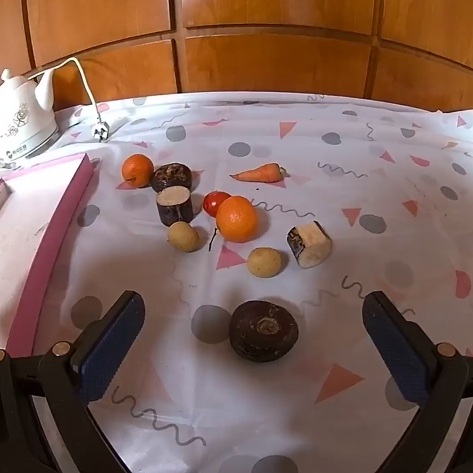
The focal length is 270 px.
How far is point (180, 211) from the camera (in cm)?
24.0
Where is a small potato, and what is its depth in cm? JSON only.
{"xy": [264, 261], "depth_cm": 19.8}
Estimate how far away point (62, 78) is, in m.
0.427
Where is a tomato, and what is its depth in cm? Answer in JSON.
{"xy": [214, 199], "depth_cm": 25.0}
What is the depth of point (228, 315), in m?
0.181
